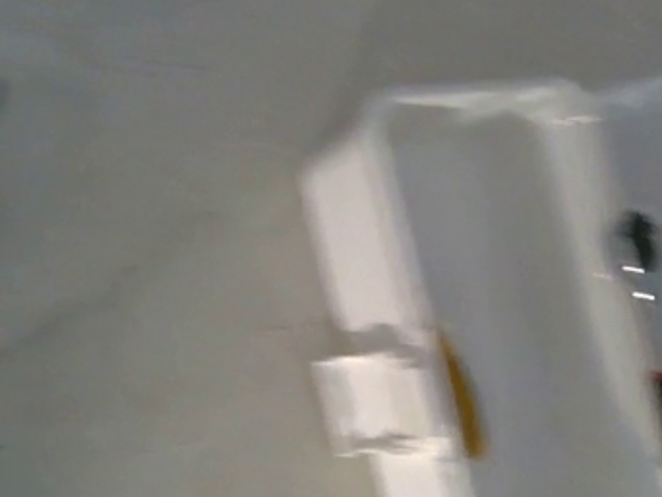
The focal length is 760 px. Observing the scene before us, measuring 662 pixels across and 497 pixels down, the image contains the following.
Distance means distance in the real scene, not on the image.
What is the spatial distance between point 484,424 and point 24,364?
0.787ft

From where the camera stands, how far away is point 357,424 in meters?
0.361

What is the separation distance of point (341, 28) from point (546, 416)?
250 millimetres

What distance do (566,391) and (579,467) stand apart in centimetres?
4.7

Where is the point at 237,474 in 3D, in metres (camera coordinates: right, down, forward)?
(-0.042, 0.103, 0.339)

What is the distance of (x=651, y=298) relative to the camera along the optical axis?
37.7 cm

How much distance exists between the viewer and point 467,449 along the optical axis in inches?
15.49

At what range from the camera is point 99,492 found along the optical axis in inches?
12.07

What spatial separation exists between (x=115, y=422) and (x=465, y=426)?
0.596 ft

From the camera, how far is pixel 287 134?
38.7 cm

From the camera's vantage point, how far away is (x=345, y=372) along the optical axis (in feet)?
1.181

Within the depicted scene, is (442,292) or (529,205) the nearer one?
(442,292)

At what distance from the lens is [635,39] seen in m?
0.560

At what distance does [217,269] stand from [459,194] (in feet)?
0.505

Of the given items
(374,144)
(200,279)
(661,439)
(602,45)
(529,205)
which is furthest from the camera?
(602,45)

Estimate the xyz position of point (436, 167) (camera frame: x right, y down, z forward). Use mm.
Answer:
(59, -45, 427)

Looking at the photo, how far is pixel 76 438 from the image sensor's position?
1.006 feet

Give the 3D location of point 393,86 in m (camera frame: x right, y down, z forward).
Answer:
(0.035, -0.089, 0.429)

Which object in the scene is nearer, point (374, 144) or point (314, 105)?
point (374, 144)

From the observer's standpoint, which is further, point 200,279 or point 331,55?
point 331,55

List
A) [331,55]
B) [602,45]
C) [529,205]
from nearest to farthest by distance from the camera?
1. [331,55]
2. [529,205]
3. [602,45]

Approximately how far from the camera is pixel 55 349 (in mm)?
309

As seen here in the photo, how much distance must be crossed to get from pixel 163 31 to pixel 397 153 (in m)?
0.133
